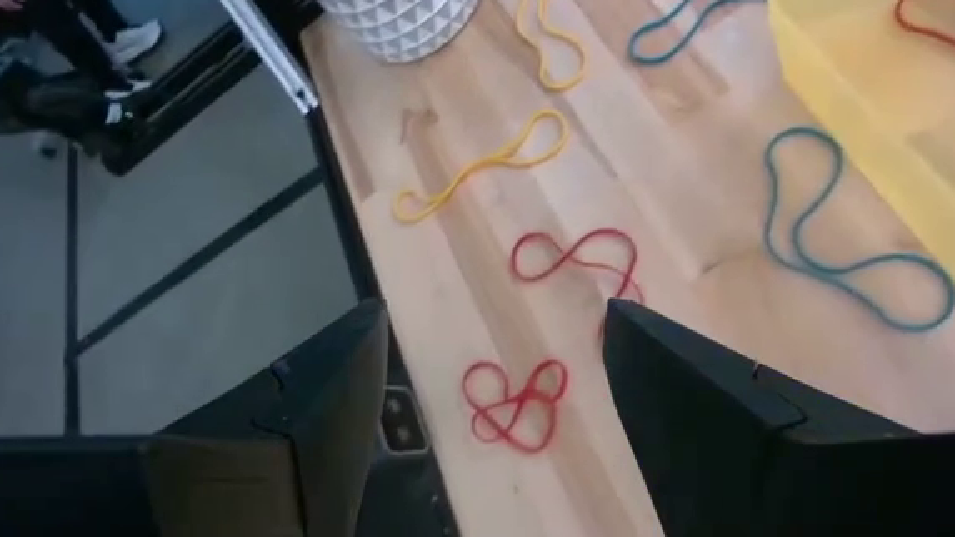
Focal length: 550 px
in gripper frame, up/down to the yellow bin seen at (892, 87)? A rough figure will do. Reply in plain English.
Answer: About 29 millimeters up.
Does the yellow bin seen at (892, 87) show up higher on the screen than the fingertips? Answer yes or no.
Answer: Yes.
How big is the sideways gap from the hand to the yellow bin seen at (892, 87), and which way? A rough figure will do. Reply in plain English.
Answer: Looks like 228 millimeters to the right.
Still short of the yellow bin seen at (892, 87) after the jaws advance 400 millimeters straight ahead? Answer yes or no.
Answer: no
